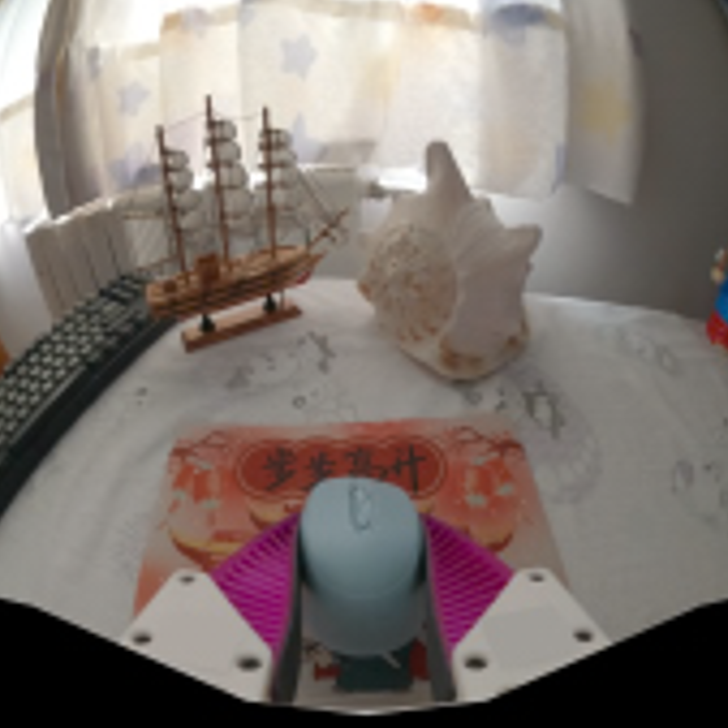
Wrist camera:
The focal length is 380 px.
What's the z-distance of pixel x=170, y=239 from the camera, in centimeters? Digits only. 27.6
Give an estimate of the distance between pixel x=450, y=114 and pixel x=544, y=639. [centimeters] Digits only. 57.8
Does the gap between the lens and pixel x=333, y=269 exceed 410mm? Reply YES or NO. YES
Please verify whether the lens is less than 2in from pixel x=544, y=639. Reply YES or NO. NO
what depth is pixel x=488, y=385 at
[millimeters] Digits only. 319
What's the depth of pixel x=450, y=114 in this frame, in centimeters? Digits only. 44.5
